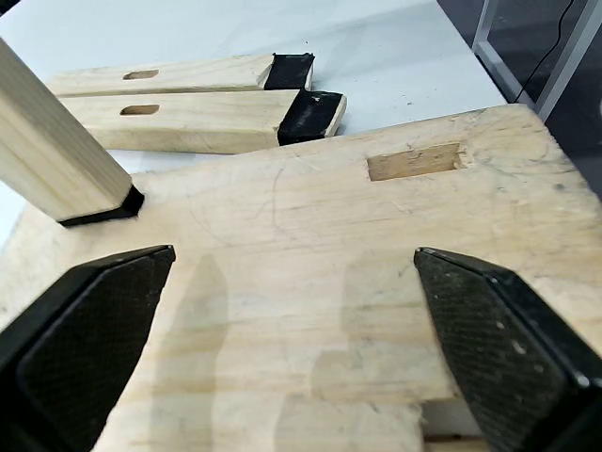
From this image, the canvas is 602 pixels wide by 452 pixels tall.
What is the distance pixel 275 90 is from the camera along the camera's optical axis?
0.576 feet

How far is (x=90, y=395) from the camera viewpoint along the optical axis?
0.198ft

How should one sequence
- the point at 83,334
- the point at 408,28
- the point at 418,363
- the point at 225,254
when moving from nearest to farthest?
the point at 83,334
the point at 418,363
the point at 225,254
the point at 408,28

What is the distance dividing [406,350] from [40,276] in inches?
5.74

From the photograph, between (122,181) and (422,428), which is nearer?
(422,428)

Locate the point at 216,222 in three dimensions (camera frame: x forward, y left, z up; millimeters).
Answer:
(120, 35, 8)

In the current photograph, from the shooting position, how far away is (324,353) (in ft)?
0.29

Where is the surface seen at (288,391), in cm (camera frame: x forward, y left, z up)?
(8.5, 0.4, -4.5)

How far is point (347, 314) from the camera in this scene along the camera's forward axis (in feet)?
0.30

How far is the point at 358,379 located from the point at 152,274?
67 millimetres

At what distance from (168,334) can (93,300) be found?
43 mm

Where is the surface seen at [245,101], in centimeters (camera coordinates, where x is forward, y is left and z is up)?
(17.5, 3.3, 8.5)

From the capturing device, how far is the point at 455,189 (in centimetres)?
10.7

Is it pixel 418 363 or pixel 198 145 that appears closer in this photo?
pixel 418 363

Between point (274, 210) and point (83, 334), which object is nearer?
point (83, 334)

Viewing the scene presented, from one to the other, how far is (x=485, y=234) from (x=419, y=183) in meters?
0.03

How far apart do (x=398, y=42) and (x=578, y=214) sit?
0.600 ft

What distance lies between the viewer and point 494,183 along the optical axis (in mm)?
105

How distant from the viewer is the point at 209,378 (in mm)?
91

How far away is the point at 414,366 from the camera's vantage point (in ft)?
0.27

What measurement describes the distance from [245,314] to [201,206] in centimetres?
5.4

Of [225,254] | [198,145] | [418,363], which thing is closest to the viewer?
[418,363]

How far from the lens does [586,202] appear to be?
0.09 m
